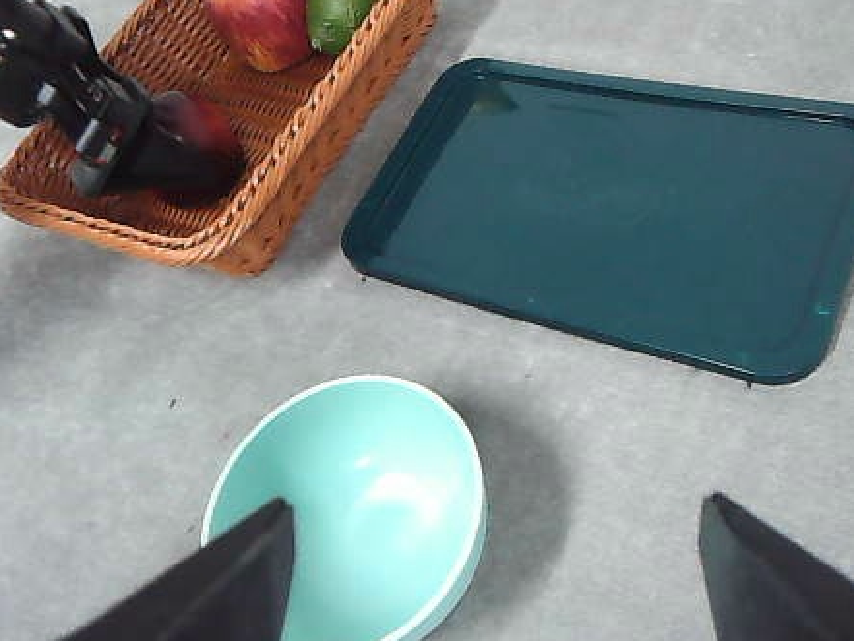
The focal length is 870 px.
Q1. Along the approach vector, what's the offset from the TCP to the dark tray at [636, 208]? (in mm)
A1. about 337 mm

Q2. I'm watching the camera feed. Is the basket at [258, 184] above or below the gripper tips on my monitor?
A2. above

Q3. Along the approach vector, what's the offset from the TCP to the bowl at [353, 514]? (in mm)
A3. about 243 mm

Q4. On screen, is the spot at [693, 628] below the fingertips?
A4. yes

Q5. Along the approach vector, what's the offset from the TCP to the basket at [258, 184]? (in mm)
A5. about 344 mm

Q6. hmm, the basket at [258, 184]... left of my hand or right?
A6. left

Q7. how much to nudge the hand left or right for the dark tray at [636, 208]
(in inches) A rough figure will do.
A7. right: 3 in

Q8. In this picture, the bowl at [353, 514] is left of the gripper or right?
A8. left

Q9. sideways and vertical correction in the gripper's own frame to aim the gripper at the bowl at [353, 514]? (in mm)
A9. left: 66 mm / down: 162 mm

